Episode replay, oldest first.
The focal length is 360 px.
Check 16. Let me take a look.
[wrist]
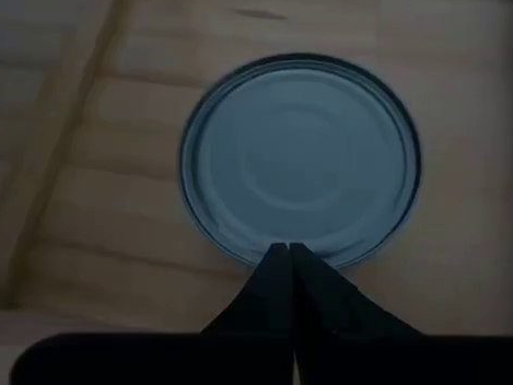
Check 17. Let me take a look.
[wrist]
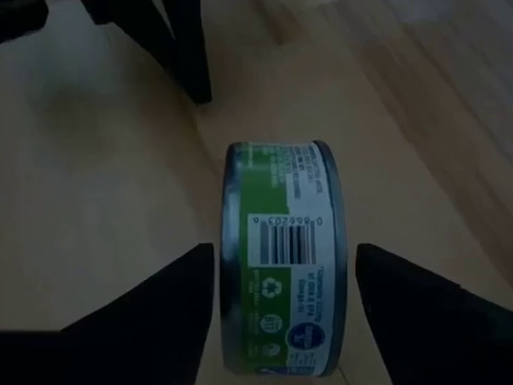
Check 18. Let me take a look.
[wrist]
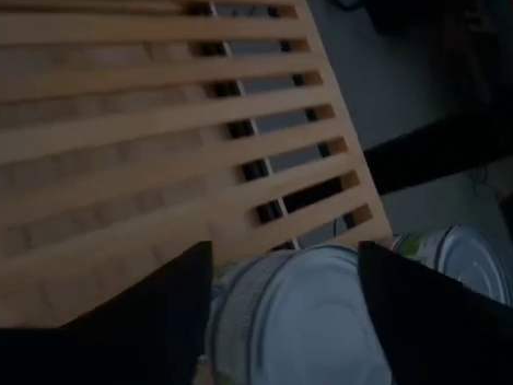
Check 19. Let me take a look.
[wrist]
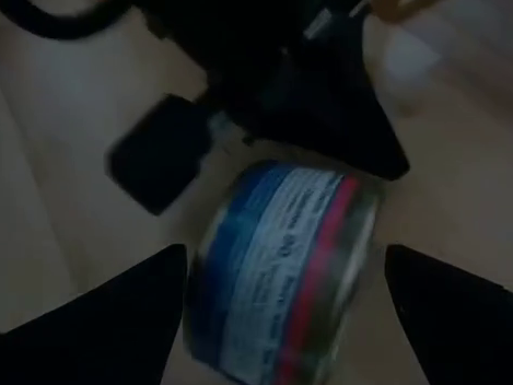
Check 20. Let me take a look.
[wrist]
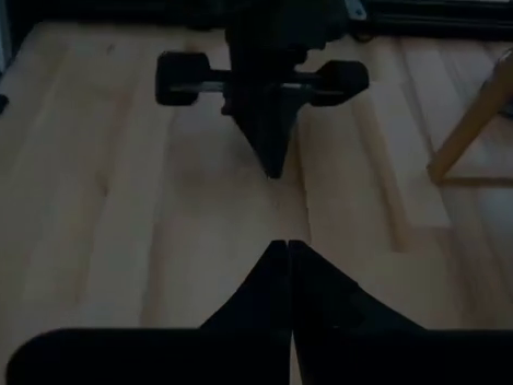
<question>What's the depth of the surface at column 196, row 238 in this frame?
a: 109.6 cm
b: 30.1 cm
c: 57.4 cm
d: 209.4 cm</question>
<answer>b</answer>
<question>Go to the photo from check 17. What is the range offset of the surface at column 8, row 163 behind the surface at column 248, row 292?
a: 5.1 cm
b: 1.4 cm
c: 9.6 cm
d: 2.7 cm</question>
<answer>c</answer>
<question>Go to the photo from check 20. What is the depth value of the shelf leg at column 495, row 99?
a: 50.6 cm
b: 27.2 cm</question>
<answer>b</answer>
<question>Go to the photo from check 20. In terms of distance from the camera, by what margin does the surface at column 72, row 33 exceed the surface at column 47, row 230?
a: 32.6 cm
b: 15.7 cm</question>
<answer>b</answer>
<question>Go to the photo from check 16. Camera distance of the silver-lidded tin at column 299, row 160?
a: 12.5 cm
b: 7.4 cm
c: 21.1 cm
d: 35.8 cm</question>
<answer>a</answer>
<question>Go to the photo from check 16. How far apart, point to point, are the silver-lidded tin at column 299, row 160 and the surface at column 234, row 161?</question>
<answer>2.3 cm</answer>
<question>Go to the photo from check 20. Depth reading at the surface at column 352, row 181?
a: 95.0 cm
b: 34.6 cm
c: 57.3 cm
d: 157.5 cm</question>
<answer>b</answer>
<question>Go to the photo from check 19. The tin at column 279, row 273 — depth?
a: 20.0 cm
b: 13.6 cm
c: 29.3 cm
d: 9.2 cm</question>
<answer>d</answer>
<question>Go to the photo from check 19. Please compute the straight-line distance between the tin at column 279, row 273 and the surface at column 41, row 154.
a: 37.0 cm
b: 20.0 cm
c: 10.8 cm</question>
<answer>b</answer>
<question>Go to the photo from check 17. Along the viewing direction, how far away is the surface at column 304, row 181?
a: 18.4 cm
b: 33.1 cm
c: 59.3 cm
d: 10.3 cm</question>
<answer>d</answer>
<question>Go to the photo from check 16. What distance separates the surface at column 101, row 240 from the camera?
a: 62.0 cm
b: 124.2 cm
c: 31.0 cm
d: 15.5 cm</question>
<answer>d</answer>
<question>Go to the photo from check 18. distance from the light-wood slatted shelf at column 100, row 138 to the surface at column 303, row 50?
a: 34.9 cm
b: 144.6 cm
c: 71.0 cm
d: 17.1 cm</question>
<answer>d</answer>
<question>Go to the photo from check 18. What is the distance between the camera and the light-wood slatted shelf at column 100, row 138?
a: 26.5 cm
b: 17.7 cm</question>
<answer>b</answer>
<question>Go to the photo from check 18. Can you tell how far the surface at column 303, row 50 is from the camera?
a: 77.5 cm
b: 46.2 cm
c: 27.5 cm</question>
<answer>c</answer>
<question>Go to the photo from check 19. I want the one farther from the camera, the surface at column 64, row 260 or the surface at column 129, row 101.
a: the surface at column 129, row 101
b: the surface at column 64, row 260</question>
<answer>a</answer>
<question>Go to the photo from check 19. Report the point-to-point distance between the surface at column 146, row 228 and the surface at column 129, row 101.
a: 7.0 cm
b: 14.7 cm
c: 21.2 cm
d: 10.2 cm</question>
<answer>d</answer>
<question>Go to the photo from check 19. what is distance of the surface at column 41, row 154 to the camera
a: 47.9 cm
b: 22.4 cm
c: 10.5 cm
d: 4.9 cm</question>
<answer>b</answer>
